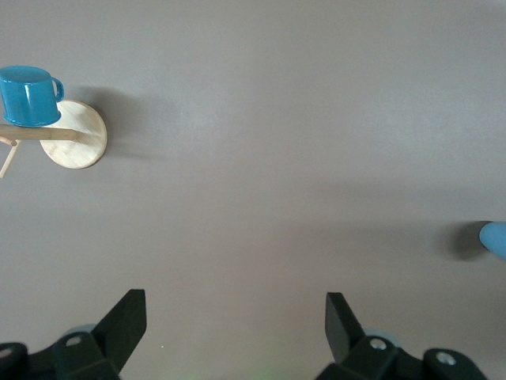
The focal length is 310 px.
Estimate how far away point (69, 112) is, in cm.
57.7
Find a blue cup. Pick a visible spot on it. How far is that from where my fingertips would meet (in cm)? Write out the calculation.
Where the fingertips would meet: at (236, 309), depth ≈ 16.4 cm
Blue cup: at (30, 99), depth ≈ 43.7 cm
Ahead = object depth - fingertip depth = 43.7 - 16.4 = 27.3 cm
Right of the fingertips ≈ -31.3 cm
Down from the fingertips ≈ -19.7 cm
Total distance = √(ahead² + right² + down²) = √(27.3² + (-31.3)² + (-19.7)²) = 46.0 cm
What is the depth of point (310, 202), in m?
0.612
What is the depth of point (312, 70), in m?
0.572
